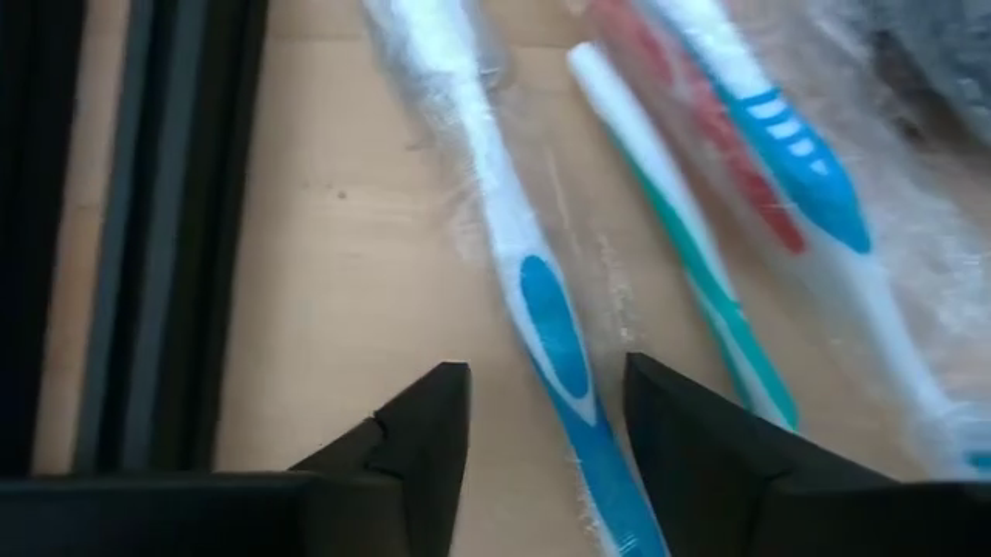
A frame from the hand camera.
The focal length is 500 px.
Alignment to the packaged toothbrush at <782, 113>, two components please: lateral and vertical. -> Right 4.9 cm and up 5.3 cm
How far to go forward till I'm level with the packaged toothbrush at <782, 113>? -> 1.4 cm
